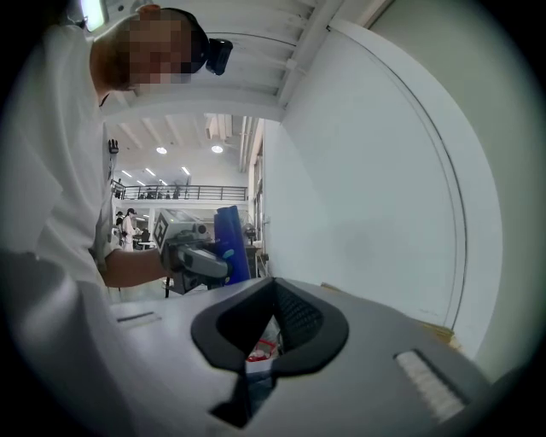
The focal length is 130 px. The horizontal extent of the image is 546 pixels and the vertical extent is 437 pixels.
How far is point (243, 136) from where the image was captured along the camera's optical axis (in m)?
4.509

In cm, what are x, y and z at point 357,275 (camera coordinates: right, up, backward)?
(34.9, -24.9, -45.5)

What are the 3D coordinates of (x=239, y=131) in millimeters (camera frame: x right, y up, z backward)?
(-1426, 3480, -4691)

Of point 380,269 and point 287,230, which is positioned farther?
point 287,230

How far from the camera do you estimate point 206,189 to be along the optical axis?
5678 mm

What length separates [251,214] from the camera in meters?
5.556

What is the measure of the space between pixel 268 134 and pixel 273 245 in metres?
2.127

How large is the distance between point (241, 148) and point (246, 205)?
2.568m

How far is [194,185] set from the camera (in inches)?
215.61

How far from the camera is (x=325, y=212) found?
27.72 inches

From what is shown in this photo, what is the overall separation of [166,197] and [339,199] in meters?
7.110

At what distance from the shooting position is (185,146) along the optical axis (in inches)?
193.57

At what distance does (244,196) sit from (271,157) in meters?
4.362

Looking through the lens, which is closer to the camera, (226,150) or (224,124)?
(224,124)

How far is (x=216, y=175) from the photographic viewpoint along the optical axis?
5770mm

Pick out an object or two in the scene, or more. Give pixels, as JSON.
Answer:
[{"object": "blue bottle", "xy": [230, 237]}]

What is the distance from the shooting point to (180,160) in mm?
5151

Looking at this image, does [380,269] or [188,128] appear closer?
[380,269]
